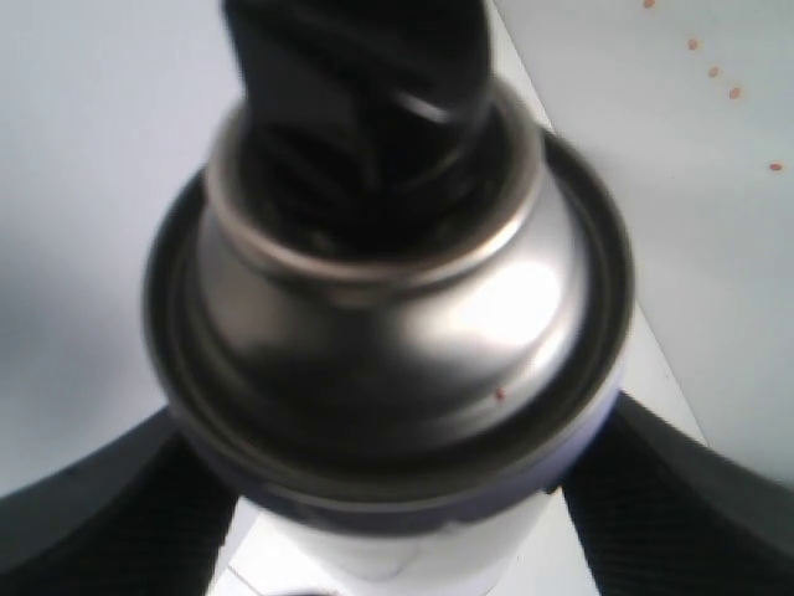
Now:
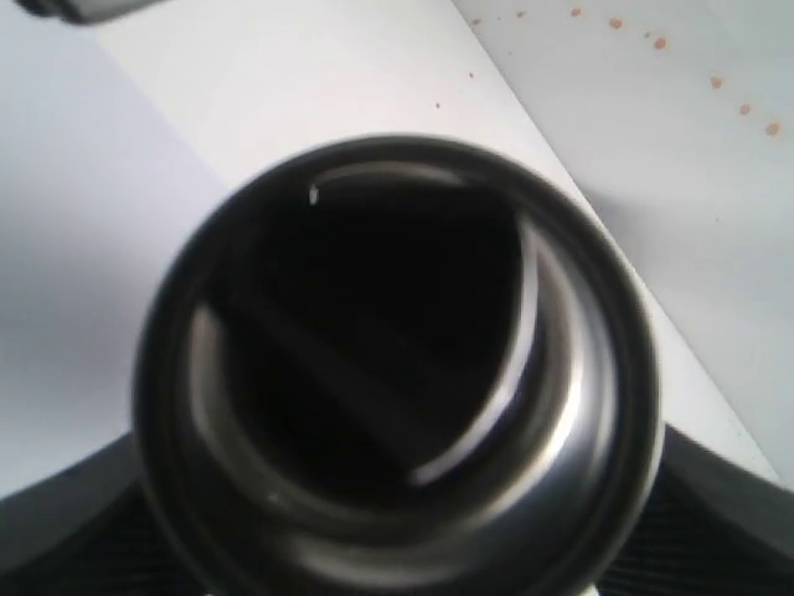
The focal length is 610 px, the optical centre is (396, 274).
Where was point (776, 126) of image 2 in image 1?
[737, 90]
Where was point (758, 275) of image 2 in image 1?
[703, 230]
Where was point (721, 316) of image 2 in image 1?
[665, 267]
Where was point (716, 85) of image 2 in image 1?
[692, 47]
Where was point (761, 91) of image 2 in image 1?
[728, 57]
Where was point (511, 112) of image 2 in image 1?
[506, 55]
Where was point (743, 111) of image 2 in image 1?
[712, 74]
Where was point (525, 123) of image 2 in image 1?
[516, 68]
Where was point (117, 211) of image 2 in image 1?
[178, 69]
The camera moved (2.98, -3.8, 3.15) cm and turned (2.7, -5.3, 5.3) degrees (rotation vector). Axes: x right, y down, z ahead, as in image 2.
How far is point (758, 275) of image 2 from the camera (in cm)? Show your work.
Match in image 1: (703, 230)
Lens distortion: small
Corrected for the turn = (703, 230) rotated by (-2.7, 5.3, -5.3) degrees = (772, 225)
Disparity in y = 225 - 275 = -50 px
Pixels from centre = 225 - 274 = -49 px
Depth = (focal length * move down - pixels from centre * move ahead) / disparity = (610 * (-3.8) - (-49) * 3.15) / (-50) = (-2318 - (-154.35)) / (-50) = -2163.65 / (-50) = 43.3 cm
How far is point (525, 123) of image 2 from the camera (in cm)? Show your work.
Match in image 1: (516, 68)
Lens distortion: small
Corrected for the turn = (516, 68) rotated by (-2.7, 5.3, -5.3) degrees = (555, 83)
Disparity in y = 83 - 123 = -40 px
Pixels from centre = 83 - 274 = -191 px
Depth = (focal length * move down - pixels from centre * move ahead) / disparity = (610 * (-3.8) - (-191) * 3.15) / (-40) = (-2318 - (-601.65)) / (-40) = -1716.35 / (-40) = 42.9 cm
